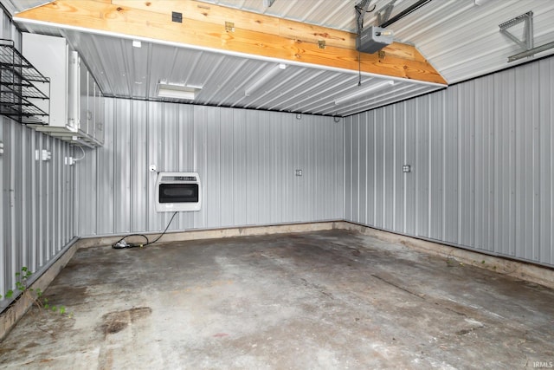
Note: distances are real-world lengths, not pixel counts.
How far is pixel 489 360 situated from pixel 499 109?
144 inches

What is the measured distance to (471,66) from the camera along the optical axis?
14.9ft

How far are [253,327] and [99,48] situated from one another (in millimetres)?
3627

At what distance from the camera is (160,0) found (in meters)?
3.41

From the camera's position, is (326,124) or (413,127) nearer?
(413,127)

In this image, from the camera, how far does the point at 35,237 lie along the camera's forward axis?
11.5ft

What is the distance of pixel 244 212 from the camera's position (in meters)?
7.05

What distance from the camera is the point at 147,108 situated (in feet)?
20.2

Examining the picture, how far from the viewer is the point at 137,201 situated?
20.0ft

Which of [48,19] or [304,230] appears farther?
[304,230]

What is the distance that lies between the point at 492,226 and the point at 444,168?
4.01ft

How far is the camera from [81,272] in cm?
428

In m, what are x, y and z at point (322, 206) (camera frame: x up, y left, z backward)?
(-0.56, -1.18, -7.96)

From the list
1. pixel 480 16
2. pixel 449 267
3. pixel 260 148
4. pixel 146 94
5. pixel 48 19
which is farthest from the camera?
pixel 260 148

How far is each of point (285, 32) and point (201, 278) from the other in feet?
11.1

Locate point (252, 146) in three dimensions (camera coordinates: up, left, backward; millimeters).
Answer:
(899, 569, -7094)

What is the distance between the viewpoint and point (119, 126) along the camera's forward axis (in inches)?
235

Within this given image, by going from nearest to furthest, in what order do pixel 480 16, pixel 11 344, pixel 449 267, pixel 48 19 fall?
pixel 11 344 < pixel 48 19 < pixel 480 16 < pixel 449 267

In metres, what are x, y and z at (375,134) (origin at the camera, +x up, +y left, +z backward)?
(1.14, -2.22, -6.96)

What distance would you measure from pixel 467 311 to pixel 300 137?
5.34 metres

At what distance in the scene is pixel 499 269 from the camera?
4.48 meters

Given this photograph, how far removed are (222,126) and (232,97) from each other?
3.04ft

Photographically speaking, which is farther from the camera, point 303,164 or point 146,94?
point 303,164
